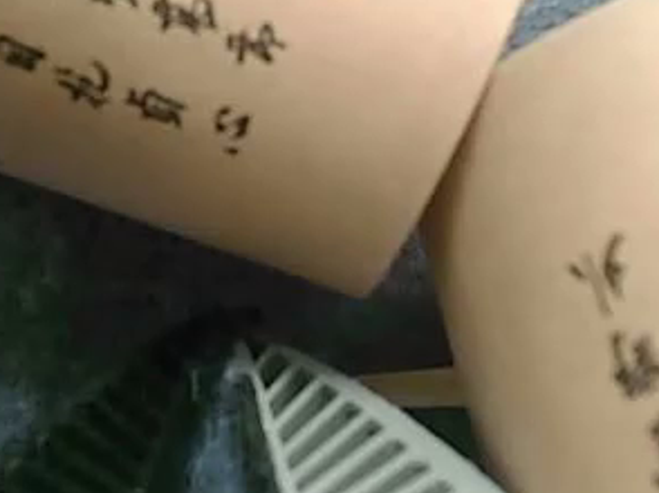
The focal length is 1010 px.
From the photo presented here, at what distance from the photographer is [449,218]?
0.095 meters

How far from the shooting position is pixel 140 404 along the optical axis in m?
0.110

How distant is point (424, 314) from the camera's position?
0.136 m

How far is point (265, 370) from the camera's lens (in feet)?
0.385

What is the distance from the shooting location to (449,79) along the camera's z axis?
0.083 m

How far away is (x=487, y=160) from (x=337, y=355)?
5.4 cm

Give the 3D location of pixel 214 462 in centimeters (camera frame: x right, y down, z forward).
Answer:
(-1.5, 2.9, 13.5)

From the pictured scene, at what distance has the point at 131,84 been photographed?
83 millimetres

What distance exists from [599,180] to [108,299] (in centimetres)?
7.8

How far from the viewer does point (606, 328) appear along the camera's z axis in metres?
0.082

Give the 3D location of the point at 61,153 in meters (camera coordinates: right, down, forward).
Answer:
(-0.024, -0.008, 0.090)

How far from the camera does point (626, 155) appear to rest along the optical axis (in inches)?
3.19

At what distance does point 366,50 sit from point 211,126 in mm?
15

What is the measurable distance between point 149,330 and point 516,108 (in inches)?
2.75

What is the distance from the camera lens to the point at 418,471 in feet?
0.316

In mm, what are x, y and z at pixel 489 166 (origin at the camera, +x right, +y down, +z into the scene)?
(14, -7, 89)

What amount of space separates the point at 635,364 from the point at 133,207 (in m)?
0.047
